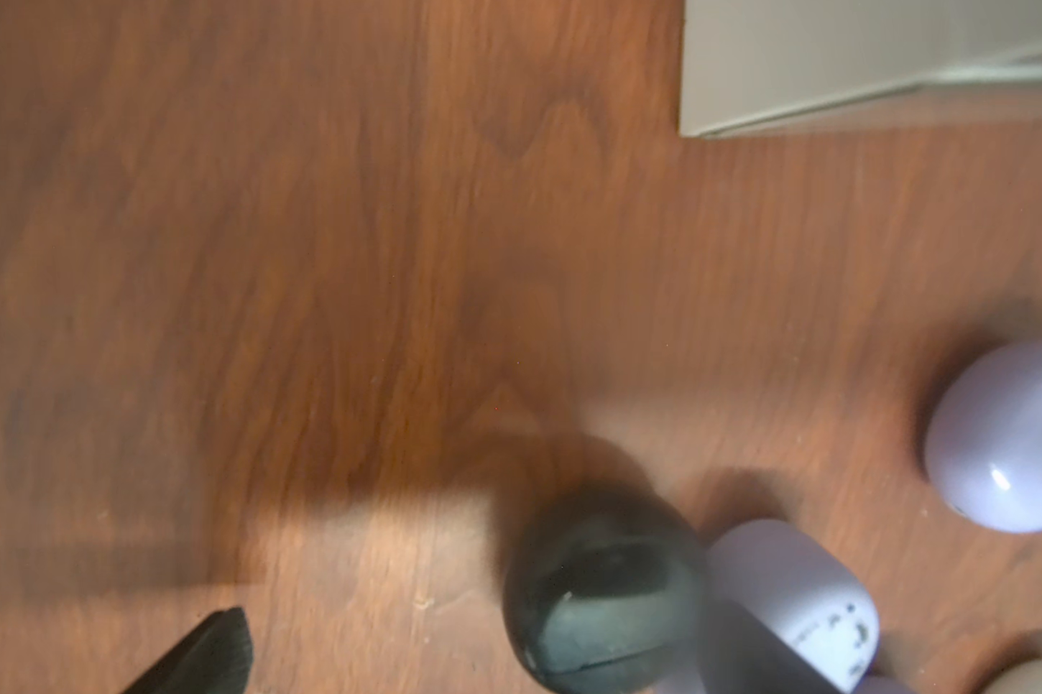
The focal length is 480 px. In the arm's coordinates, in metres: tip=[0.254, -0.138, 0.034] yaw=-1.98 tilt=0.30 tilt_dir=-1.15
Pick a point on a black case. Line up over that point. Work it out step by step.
Black case: at (605, 600)
Where the gripper would land: (463, 543)
Error right in the image ≈ 0.026 m
Error up in the image ≈ 0.001 m
Image right, in the arm's axes = (cos(yaw), sin(yaw)) = (cos(-1.98), sin(-1.98)) = (-0.398, -0.917)
Image up, in the arm's axes = (-sin(yaw), cos(yaw)) = (0.917, -0.398)
Move = error right × image right + error up × image up = 0.026 × (-0.398, -0.917) + 0.001 × (0.917, -0.398) = (-0.009, -0.024) m
Target = tip + move = (0.254, -0.138) + (-0.009, -0.024) = (0.245, -0.162) m
Distance to move = √((-0.009)² + (-0.024)²) = 0.026 m
Lined up to begin with (within 0.02 m)? 0.026 ≥ 0.02, so no
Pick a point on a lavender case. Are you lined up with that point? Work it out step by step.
Lavender case: at (800, 600)
Where the gripper would land: (463, 543)
Error right in the image ≈ 0.073 m
Error up in the image ≈ -0.007 m
Image right, in the arm's axes = (cos(yaw), sin(yaw)) = (cos(-1.98), sin(-1.98)) = (-0.398, -0.917)
Image up, in the arm's axes = (-sin(yaw), cos(yaw)) = (0.917, -0.398)
Move = error right × image right + error up × image up = 0.073 × (-0.398, -0.917) + (-0.007) × (0.917, -0.398) = (-0.035, -0.064) m
Target = tip + move = (0.254, -0.138) + (-0.035, -0.064) = (0.219, -0.202) m
Distance to move = √((-0.035)² + (-0.064)²) = 0.073 m
Lined up (within 0.02 m)? 0.073 ≥ 0.02, so no
